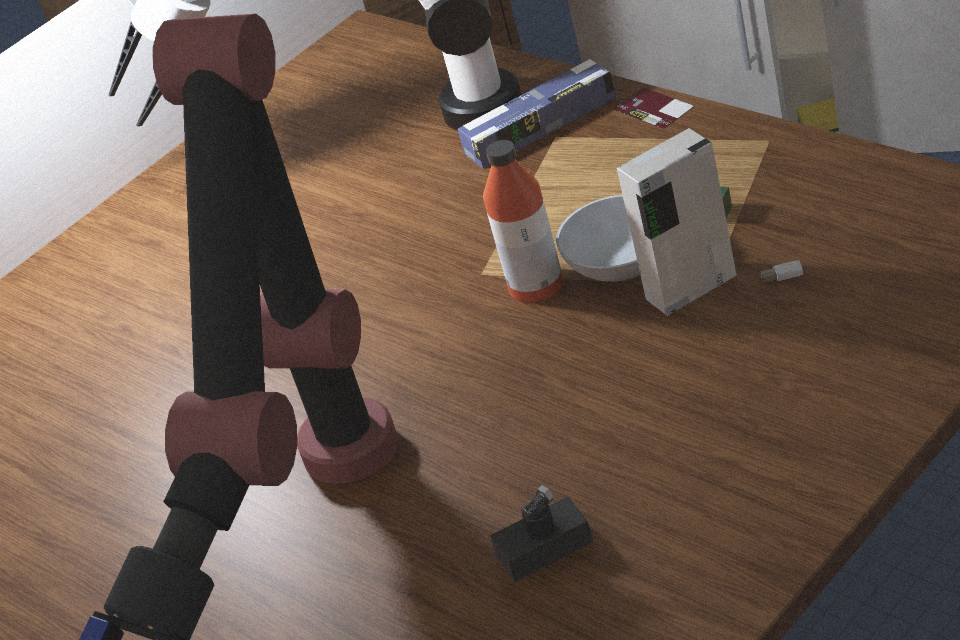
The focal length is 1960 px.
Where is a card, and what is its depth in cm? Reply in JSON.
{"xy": [653, 108], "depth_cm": 239.1}
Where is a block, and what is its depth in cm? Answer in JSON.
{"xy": [545, 551], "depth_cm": 182.3}
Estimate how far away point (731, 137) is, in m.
2.307
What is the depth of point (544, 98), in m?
2.392
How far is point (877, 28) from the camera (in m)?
3.324
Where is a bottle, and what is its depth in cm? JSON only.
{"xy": [520, 227], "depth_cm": 208.6}
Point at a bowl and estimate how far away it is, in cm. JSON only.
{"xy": [599, 241], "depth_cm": 219.3}
